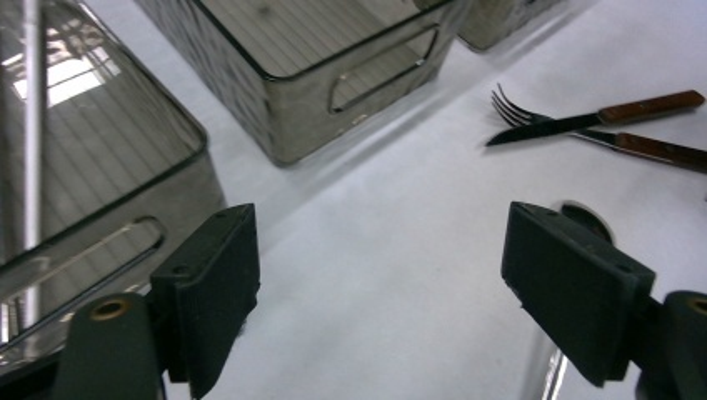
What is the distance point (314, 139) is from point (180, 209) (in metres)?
0.091

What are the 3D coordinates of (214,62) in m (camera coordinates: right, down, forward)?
(-0.080, -0.079, 0.207)

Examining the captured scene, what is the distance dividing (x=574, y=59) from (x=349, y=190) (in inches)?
9.53

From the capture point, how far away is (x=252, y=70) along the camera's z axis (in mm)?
165

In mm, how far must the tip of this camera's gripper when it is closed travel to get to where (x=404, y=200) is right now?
117

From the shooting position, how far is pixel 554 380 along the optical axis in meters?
0.191

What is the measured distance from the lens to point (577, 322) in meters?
0.075

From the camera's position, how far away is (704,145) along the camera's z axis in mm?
284

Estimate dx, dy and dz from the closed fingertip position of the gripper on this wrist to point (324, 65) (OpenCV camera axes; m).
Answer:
(-0.023, -0.070, 0.054)

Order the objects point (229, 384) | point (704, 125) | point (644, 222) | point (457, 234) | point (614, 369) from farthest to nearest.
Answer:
point (704, 125) → point (644, 222) → point (457, 234) → point (229, 384) → point (614, 369)

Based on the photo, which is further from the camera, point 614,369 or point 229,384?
point 229,384

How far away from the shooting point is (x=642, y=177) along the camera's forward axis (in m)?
0.261

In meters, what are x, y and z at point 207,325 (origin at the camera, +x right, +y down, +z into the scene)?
(-0.028, 0.024, 0.069)

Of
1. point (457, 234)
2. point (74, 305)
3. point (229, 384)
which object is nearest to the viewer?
point (74, 305)

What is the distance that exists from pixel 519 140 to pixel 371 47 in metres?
0.136

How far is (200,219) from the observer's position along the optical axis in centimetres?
17.4

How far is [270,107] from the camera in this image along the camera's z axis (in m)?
0.177

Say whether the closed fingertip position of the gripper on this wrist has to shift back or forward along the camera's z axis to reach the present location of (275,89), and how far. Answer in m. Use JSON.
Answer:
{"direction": "forward", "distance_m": 0.049}

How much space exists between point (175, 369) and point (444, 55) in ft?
0.821

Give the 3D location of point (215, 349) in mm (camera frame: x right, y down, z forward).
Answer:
(-28, 30, 73)

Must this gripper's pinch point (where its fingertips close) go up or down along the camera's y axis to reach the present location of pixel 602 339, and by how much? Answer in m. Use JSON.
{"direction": "down", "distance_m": 0.019}

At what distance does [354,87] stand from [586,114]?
0.595ft

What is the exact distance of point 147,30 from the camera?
10.37 inches

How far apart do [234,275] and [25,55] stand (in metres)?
0.267

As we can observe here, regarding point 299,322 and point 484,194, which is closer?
point 299,322

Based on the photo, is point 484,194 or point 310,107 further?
point 484,194

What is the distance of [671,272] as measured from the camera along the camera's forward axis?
0.751 feet
